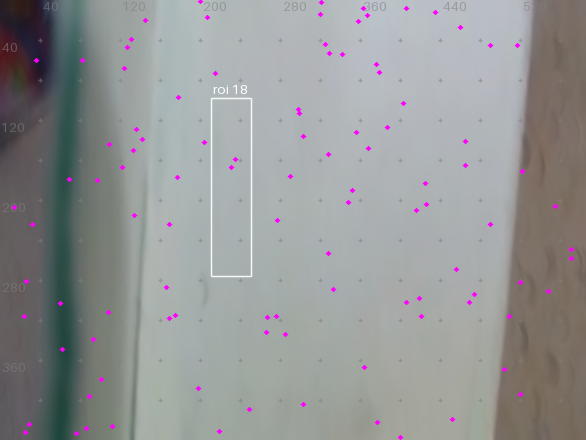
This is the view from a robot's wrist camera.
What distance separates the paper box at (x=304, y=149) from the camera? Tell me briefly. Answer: 2.8 inches or so.
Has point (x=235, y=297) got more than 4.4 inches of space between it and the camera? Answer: No.
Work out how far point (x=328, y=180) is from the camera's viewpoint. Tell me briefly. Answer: That's 2.8 inches.
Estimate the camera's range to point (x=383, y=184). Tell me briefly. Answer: Around 2.9 inches.
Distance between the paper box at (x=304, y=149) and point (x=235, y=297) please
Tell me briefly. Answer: Straight line: 0.6 inches.
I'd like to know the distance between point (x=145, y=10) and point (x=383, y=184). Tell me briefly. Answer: roughly 1.1 inches
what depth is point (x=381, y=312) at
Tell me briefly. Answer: That's 2.9 inches.
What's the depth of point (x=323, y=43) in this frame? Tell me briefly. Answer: Roughly 2.8 inches.
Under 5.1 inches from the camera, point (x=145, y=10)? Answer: Yes.
